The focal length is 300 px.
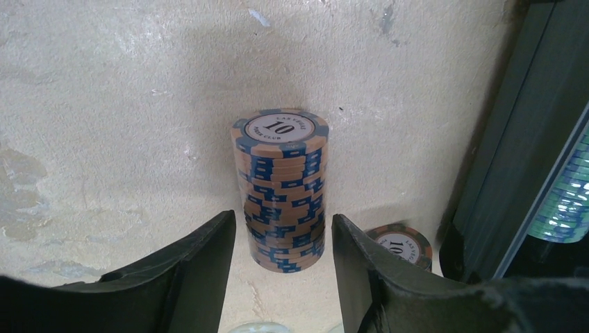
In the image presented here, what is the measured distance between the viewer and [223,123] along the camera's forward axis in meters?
0.14

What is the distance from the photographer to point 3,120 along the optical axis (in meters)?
0.12

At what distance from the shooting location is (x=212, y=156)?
0.487ft

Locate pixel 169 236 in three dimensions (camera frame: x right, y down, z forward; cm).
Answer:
(-7.4, 4.0, 17.3)

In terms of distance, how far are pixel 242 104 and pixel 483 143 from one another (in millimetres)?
123

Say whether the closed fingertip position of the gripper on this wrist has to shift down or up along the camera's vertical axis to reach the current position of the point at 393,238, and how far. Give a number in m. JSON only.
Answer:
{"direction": "down", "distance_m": 0.019}

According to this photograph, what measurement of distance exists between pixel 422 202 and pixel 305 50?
0.12 meters

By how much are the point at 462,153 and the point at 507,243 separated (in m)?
0.05

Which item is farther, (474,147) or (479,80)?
(474,147)

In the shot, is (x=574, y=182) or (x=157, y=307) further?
(x=574, y=182)

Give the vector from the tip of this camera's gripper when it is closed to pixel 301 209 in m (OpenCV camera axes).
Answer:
(0.009, -0.007, -0.027)

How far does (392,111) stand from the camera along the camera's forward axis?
5.85 inches

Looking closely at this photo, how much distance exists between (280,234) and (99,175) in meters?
0.10

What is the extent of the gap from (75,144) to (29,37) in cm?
4.5

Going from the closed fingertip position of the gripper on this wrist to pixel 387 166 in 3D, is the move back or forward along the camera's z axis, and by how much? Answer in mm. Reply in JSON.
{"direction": "forward", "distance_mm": 19}

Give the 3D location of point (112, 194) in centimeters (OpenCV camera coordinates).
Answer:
(-9.5, 1.4, 15.2)

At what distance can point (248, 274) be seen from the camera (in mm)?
200

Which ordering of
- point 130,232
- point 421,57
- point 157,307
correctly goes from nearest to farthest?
point 157,307, point 421,57, point 130,232

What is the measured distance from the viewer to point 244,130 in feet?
0.39

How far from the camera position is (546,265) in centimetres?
19.0

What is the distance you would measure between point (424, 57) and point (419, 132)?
1.52 inches

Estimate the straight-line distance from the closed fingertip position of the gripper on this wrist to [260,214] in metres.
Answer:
0.03

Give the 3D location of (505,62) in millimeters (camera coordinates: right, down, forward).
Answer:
(99, -51, 142)

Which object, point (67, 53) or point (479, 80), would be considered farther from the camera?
point (479, 80)

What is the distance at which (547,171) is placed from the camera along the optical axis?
11.9 centimetres

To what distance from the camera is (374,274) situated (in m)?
0.07

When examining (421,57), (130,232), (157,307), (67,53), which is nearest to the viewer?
(157,307)
